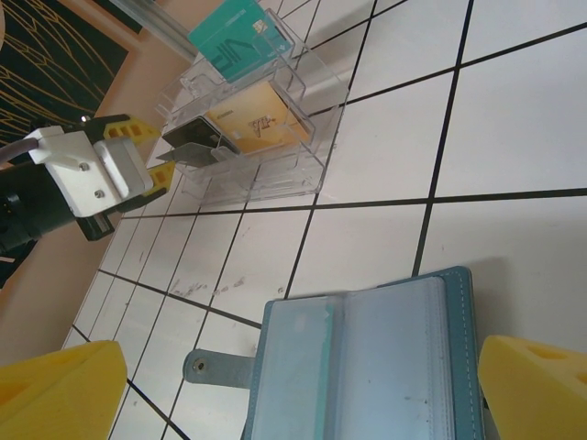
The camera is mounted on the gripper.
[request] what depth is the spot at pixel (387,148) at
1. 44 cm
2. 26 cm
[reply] 2
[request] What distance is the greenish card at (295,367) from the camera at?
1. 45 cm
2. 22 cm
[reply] 2
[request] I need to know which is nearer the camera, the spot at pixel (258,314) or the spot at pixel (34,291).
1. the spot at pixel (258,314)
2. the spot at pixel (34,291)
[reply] 1
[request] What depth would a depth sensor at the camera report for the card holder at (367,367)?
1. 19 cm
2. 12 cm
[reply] 1
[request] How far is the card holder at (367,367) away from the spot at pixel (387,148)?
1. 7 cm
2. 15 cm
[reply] 2
